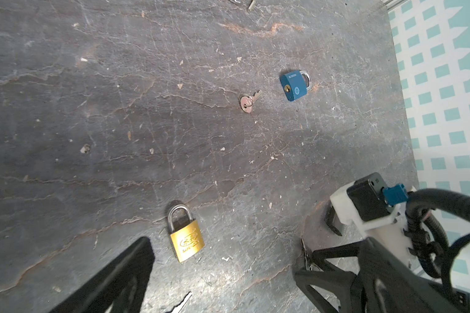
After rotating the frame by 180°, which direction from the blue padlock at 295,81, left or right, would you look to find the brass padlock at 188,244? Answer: right
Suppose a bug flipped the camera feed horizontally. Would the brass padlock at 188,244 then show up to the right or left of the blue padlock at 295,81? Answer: right
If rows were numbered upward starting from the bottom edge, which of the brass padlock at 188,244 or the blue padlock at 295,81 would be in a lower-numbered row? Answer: the brass padlock
